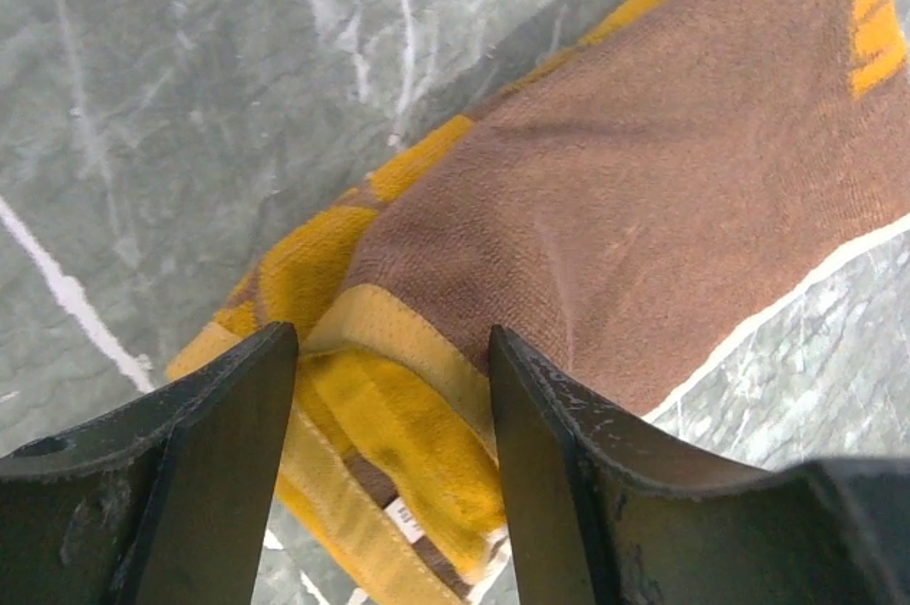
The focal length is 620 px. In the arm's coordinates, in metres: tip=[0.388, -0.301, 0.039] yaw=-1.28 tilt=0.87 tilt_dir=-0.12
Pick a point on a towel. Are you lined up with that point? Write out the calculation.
Towel: pixel (617, 211)
Going straight down, the gripper lands at: (389, 338)
Gap right in the picture ≈ 0.073 m
Gap up in the picture ≈ 0.030 m
Picture right, in the arm's axes = (cos(yaw), sin(yaw)) = (cos(-1.28), sin(-1.28)) = (0.287, -0.958)
Picture up, in the arm's axes = (-sin(yaw), cos(yaw)) = (0.958, 0.287)
Move = gap right × picture right + gap up × picture up = 0.073 × (0.287, -0.958) + 0.030 × (0.958, 0.287) = (0.050, -0.061) m
Goal = tip + move = (0.388, -0.301) + (0.050, -0.061) = (0.438, -0.362) m
Length of the move = √(0.050² + (-0.061)²) = 0.079 m
Lined up (within 0.02 m)? 0.079 ≥ 0.02, so no
